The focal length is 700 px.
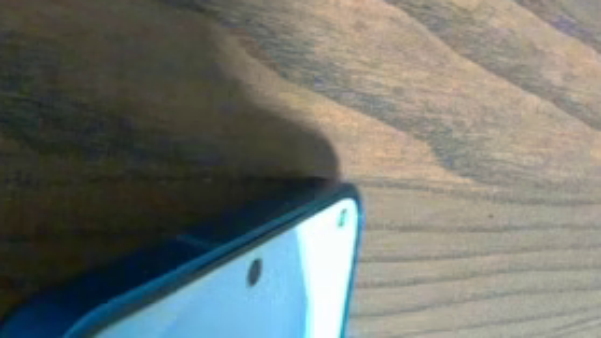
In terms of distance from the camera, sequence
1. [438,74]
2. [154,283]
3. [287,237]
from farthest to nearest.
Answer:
[438,74]
[287,237]
[154,283]

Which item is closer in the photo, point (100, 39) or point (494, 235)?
point (100, 39)

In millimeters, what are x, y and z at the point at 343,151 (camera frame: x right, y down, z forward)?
(7, -3, 119)

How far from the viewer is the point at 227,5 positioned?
3.78 inches

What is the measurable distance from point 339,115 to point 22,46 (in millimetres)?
55

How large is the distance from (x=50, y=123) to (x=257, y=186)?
3.6cm

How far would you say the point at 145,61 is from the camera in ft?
0.292

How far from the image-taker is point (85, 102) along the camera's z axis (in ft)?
0.276

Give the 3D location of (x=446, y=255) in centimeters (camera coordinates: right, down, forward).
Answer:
(2.9, 1.8, 14.8)

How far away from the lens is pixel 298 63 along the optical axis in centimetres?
10.8

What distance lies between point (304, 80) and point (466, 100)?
0.042 m

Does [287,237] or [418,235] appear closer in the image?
[287,237]

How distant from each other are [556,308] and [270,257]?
0.397ft

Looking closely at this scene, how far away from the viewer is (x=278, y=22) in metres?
0.103

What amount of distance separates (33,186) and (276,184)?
4.0 cm

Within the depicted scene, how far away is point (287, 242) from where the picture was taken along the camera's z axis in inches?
3.75

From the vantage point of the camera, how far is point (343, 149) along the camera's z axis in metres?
0.119

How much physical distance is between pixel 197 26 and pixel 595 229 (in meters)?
0.137

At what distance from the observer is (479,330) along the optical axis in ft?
0.543

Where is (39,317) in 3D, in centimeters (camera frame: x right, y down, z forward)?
(-2.6, 1.5, 6.6)

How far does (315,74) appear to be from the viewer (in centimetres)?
11.1

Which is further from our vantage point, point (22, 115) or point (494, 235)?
point (494, 235)

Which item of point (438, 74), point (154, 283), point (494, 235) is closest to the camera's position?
point (154, 283)
